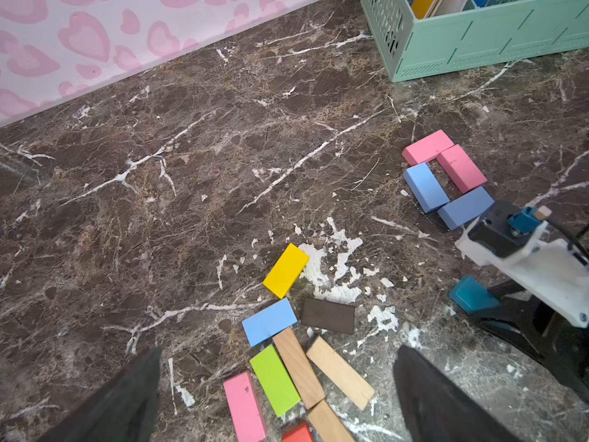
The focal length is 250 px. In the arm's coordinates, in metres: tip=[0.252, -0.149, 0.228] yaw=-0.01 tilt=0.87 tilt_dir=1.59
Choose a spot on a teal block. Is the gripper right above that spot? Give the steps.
Teal block: pixel (470, 293)
Where the gripper would land: (284, 341)
Error right in the picture ~ 0.213 m
Error up in the picture ~ 0.046 m
Picture right, in the arm's axes = (cos(yaw), sin(yaw)) = (cos(-0.01), sin(-0.01)) = (1.000, -0.010)
Picture up, in the arm's axes = (-sin(yaw), cos(yaw)) = (0.010, 1.000)
Move = error right * picture right + error up * picture up = 0.213 * (1.000, -0.010) + 0.046 * (0.010, 1.000) = (0.213, 0.044) m
Goal = tip + move = (0.252, -0.149) + (0.213, 0.044) = (0.465, -0.105) m
Distance to move = sqrt(0.213**2 + 0.044**2) = 0.217 m
Lined up (within 0.02 m)? 0.217 >= 0.02, so no
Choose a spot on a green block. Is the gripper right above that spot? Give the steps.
Green block: pixel (278, 387)
Where the gripper would land: (284, 341)
Error right in the picture ~ -0.007 m
Error up in the picture ~ -0.042 m
Picture right, in the arm's axes = (cos(yaw), sin(yaw)) = (cos(-0.01), sin(-0.01)) = (1.000, -0.010)
Picture up, in the arm's axes = (-sin(yaw), cos(yaw)) = (0.010, 1.000)
Move = error right * picture right + error up * picture up = -0.007 * (1.000, -0.010) + (-0.042) * (0.010, 1.000) = (-0.007, -0.042) m
Goal = tip + move = (0.252, -0.149) + (-0.007, -0.042) = (0.245, -0.191) m
Distance to move = sqrt((-0.007)**2 + (-0.042)**2) = 0.043 m
Lined up (within 0.02 m)? 0.043 >= 0.02, so no
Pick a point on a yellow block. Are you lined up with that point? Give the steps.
Yellow block: pixel (293, 260)
Where the gripper would land: (284, 341)
Error right in the picture ~ 0.012 m
Error up in the picture ~ 0.087 m
Picture right, in the arm's axes = (cos(yaw), sin(yaw)) = (cos(-0.01), sin(-0.01)) = (1.000, -0.010)
Picture up, in the arm's axes = (-sin(yaw), cos(yaw)) = (0.010, 1.000)
Move = error right * picture right + error up * picture up = 0.012 * (1.000, -0.010) + 0.087 * (0.010, 1.000) = (0.013, 0.087) m
Goal = tip + move = (0.252, -0.149) + (0.013, 0.087) = (0.265, -0.062) m
Distance to move = sqrt(0.013**2 + 0.087**2) = 0.088 m
Lined up (within 0.02 m)? 0.088 >= 0.02, so no
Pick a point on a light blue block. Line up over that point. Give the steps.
Light blue block: pixel (428, 192)
Where the gripper would land: (284, 341)
Error right in the picture ~ 0.193 m
Error up in the picture ~ 0.167 m
Picture right, in the arm's axes = (cos(yaw), sin(yaw)) = (cos(-0.01), sin(-0.01)) = (1.000, -0.010)
Picture up, in the arm's axes = (-sin(yaw), cos(yaw)) = (0.010, 1.000)
Move = error right * picture right + error up * picture up = 0.193 * (1.000, -0.010) + 0.167 * (0.010, 1.000) = (0.195, 0.165) m
Goal = tip + move = (0.252, -0.149) + (0.195, 0.165) = (0.447, 0.016) m
Distance to move = sqrt(0.195**2 + 0.165**2) = 0.255 m
Lined up to begin with (within 0.02 m)? 0.255 >= 0.02, so no
